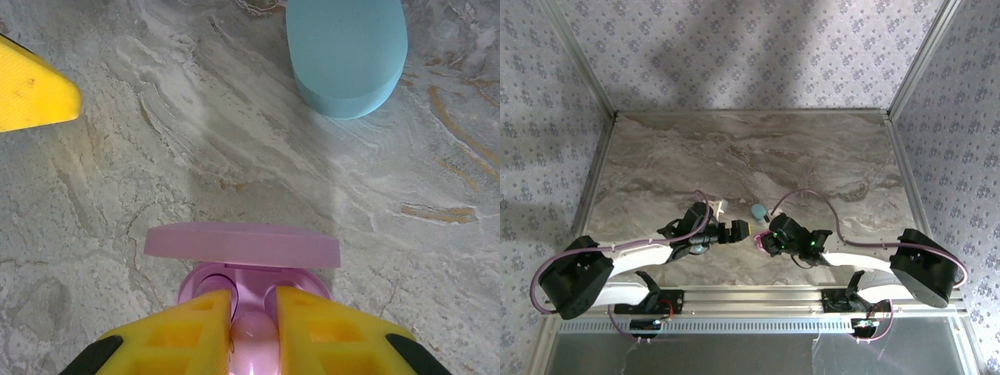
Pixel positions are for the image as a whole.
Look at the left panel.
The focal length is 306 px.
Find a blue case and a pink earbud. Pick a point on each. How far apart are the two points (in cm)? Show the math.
Blue case: at (347, 55), depth ≈ 10.4 cm
Pink earbud: at (254, 336), depth ≈ 8.2 cm
Difference in the image plane ≈ 9.2 cm
Depth difference = 10.4 - 8.2 = 2.2 cm
Distance = √(difference in the image plane² + depth difference²) = √(9.2² + 2.2²) = 9.5 cm
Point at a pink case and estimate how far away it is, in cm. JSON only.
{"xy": [242, 242], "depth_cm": 7.3}
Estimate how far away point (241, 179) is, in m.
0.13
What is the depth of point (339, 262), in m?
0.09
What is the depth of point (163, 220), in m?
0.14
